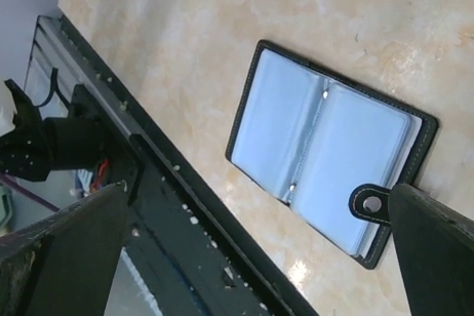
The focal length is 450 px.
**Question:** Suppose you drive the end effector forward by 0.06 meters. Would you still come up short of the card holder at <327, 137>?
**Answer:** yep

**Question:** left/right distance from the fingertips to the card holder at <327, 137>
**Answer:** right 0.043 meters

